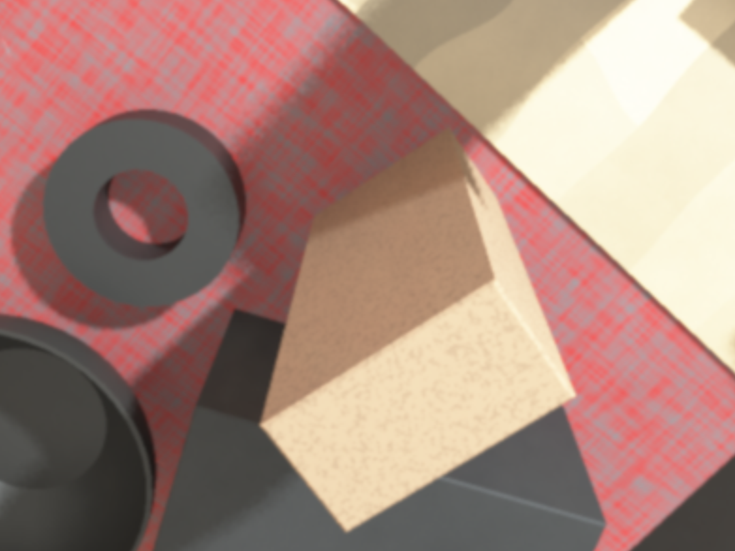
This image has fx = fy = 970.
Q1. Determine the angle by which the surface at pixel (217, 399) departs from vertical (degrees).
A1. 0 degrees

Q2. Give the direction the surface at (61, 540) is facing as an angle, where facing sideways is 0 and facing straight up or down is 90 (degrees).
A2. 40 degrees

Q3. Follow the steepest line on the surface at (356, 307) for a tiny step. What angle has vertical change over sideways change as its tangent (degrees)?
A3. 90 degrees

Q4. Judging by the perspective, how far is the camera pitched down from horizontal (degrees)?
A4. 70 degrees

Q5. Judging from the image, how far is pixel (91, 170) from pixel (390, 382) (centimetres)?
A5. 17 centimetres

